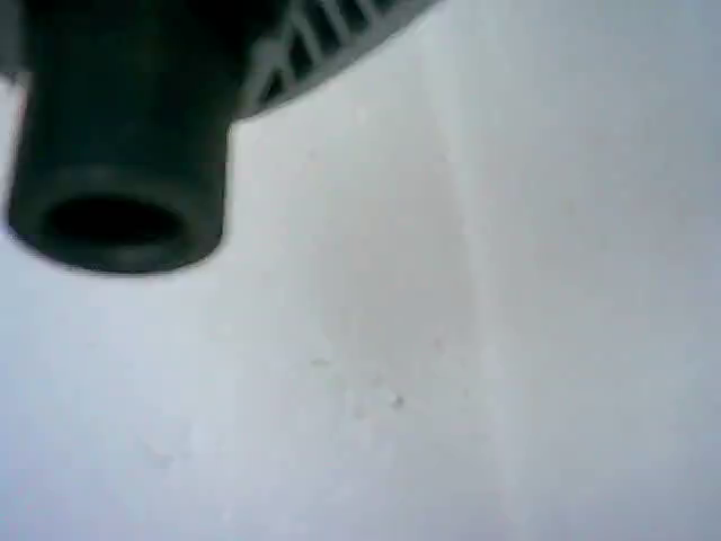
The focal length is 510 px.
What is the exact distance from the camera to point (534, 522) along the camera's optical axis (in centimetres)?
24.3

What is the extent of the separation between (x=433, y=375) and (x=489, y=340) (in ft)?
0.109

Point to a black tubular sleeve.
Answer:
(118, 169)

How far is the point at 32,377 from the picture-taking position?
0.907 feet

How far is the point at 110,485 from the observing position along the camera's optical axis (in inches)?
10.43

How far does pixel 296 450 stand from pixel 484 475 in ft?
0.309

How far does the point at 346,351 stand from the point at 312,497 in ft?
0.243

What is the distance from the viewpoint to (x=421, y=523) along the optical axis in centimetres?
24.8

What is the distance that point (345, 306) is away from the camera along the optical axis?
0.264 meters

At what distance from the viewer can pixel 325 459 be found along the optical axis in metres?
0.256

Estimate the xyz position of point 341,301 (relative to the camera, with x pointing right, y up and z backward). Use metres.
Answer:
(-0.016, -0.016, -0.265)

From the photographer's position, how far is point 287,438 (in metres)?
0.259

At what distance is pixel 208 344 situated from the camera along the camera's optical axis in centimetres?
26.9

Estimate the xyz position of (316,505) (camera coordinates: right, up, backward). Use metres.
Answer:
(-0.028, -0.117, -0.254)

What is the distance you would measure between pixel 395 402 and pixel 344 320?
4.9 centimetres
